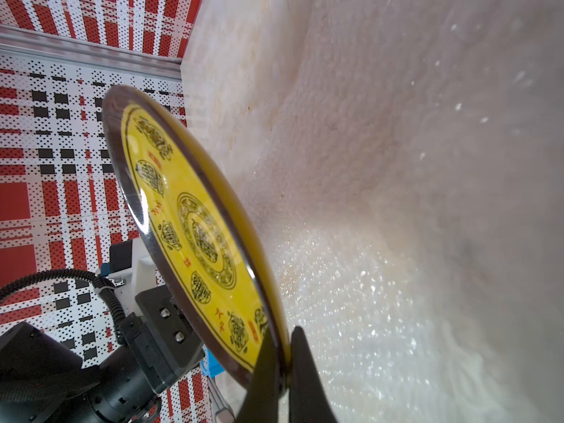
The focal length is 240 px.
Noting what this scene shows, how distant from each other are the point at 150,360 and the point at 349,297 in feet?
0.542

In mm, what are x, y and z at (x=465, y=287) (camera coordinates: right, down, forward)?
(91, 35, 122)

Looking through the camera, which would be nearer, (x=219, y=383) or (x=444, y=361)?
(x=444, y=361)

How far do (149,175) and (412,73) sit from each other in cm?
16.2

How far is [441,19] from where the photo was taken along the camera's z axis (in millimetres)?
118

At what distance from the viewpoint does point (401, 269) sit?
5.83 inches

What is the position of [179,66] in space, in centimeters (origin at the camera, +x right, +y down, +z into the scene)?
(-26.0, -34.4, 58.7)

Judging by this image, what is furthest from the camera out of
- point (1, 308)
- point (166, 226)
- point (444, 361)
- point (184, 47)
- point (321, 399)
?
point (184, 47)

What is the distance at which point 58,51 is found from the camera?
46.3 cm

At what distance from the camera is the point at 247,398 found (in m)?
0.064

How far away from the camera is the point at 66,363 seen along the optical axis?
0.653 ft

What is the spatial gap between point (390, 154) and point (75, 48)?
0.661 meters

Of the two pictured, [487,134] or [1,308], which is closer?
[487,134]

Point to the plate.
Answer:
[190, 227]

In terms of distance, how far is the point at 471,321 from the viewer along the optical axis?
0.398 ft

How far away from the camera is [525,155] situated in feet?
0.326

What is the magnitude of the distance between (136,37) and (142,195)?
0.531 metres

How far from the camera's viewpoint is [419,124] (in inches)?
5.18
